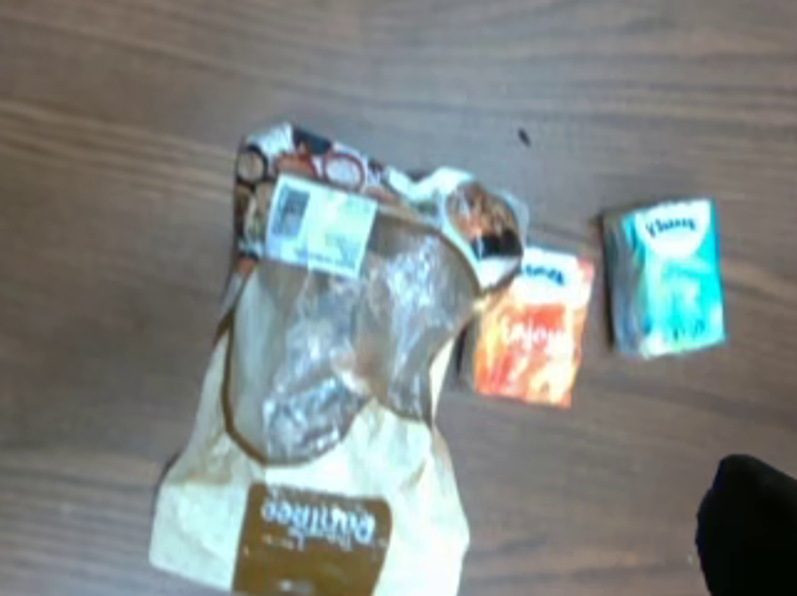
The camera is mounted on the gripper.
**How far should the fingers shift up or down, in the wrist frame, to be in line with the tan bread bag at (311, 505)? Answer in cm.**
down 21.7 cm

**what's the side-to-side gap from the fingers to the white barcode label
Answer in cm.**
right 0.4 cm

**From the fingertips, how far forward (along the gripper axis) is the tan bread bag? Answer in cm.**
20.4 cm

